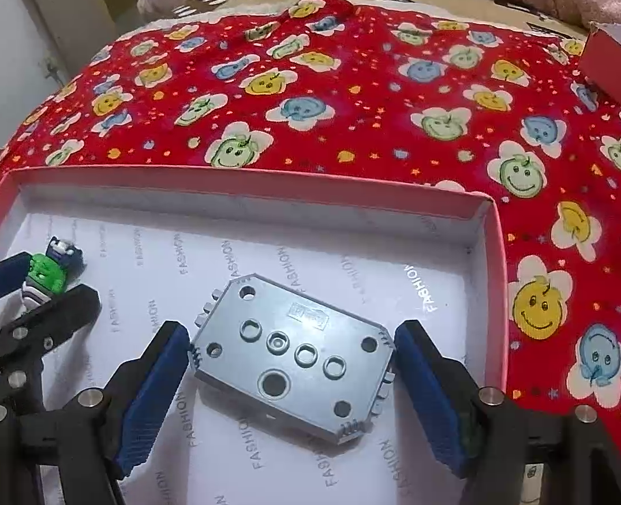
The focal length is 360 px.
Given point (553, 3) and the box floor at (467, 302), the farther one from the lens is point (553, 3).
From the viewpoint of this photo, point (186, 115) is 0.216 m away.
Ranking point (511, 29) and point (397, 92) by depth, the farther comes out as point (511, 29).
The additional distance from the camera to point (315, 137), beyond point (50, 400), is 0.065 m.
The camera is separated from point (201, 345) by 0.109 m.
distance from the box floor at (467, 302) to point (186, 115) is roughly 0.203 m
